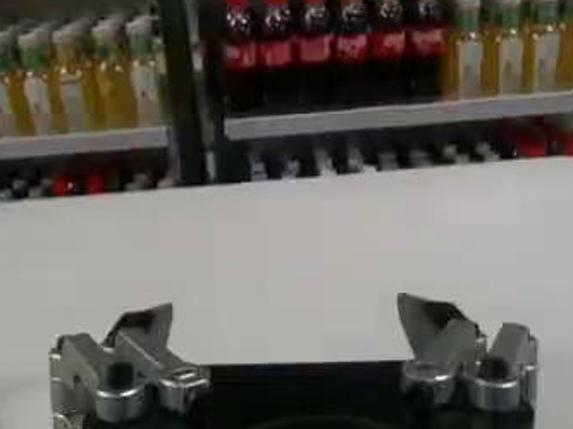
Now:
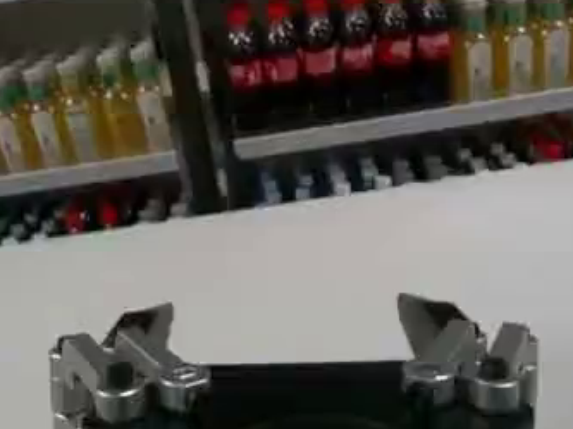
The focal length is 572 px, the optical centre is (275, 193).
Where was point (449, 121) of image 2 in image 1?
[438, 116]
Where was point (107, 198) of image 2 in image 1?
[95, 170]
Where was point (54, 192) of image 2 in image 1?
[43, 159]
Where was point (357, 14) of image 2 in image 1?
[353, 4]
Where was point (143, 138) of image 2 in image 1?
[135, 112]
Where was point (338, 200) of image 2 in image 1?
[326, 185]
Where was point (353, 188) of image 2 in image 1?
[339, 175]
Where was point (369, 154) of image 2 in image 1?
[356, 143]
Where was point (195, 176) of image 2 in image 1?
[183, 153]
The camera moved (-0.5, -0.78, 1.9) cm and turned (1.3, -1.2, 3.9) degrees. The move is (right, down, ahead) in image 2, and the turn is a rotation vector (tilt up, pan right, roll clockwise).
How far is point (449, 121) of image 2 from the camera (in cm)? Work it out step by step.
In image 1: (438, 116)
Lens distortion: small
Without the rotation = (438, 116) rotated by (-1.3, 1.2, -3.9) degrees = (445, 117)
Disparity in x = 445 - 449 = -4 px, too small to triangulate
Depth ≈ 108.2 cm
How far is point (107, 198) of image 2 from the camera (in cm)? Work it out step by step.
In image 1: (95, 170)
Lens distortion: small
Without the rotation = (95, 170) rotated by (-1.3, 1.2, -3.9) degrees = (107, 195)
Disparity in y = 195 - 198 = -3 px, too small to triangulate
Depth ≈ 125.4 cm
